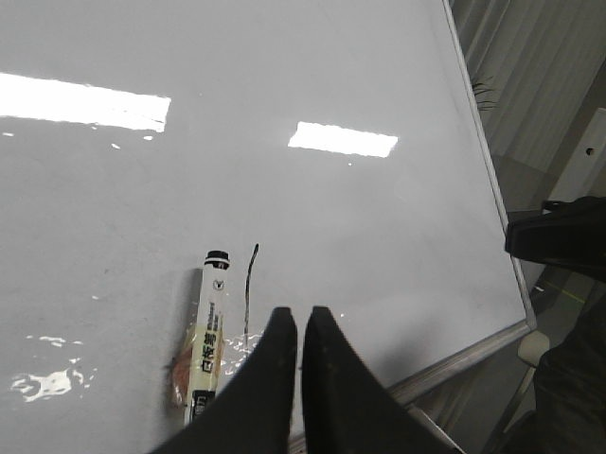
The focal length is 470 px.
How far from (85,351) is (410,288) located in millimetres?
311

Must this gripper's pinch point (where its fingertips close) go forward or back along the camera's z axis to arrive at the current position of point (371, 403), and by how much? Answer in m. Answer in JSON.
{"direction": "back", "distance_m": 0.043}

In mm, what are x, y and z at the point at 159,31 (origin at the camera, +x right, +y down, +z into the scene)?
(-99, -122, 324)

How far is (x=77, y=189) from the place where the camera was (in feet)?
0.83

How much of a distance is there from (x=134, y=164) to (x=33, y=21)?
9.4 cm

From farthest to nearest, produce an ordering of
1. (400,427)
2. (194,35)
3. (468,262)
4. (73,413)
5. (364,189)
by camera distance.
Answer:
(468,262)
(364,189)
(194,35)
(73,413)
(400,427)

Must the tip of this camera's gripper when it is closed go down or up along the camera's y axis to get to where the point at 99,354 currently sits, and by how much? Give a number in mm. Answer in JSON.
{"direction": "down", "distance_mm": 40}

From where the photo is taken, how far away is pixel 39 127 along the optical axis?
0.25 m

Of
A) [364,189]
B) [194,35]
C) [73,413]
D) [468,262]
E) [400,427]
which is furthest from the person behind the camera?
[468,262]

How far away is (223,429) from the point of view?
0.07 metres

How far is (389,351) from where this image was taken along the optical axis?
16.36 inches

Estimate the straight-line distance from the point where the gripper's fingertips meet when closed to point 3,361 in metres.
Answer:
0.16

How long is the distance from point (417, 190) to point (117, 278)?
35.4cm

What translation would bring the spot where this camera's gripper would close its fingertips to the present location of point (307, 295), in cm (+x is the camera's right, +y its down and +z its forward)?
(0.3, 3.4, 24.0)

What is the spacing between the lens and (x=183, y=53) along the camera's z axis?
33.3 centimetres

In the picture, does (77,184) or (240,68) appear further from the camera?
(240,68)

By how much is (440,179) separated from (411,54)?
16.8 cm

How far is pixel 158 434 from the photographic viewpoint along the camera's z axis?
0.25 m

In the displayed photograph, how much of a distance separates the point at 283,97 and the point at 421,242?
0.713ft

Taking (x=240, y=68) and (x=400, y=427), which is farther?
(x=240, y=68)

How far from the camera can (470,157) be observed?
2.113ft

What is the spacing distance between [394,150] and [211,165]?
0.25 m

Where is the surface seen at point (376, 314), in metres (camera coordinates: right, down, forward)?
(0.064, 0.094, 0.413)

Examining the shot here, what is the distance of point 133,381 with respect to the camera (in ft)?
0.80

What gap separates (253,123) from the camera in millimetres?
364

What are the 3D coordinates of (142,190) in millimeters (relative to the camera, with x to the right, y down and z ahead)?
(-96, -11, 280)

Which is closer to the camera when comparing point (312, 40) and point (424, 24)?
point (312, 40)
